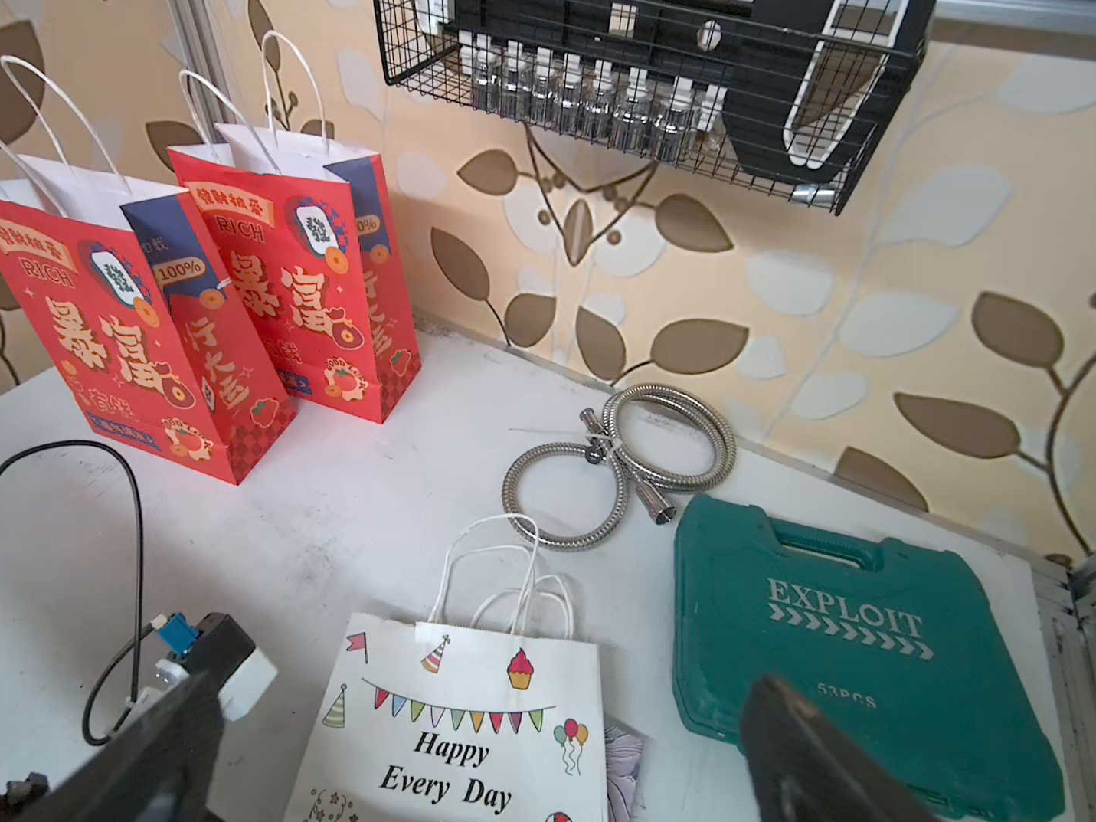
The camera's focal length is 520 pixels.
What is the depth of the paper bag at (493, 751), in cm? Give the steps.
Physical size ≈ 21.6 cm
Endpoints: (313, 727), (606, 766)
Size in pixels = sqrt((606 - 313)^2 + (766 - 727)^2) = 296 px
Depth = focal length * physical size / size in pixels = 520 * 21.6 / 296 = 37.9 cm
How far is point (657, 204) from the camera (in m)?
0.540
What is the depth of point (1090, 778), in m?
0.394
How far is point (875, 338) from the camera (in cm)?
52.4
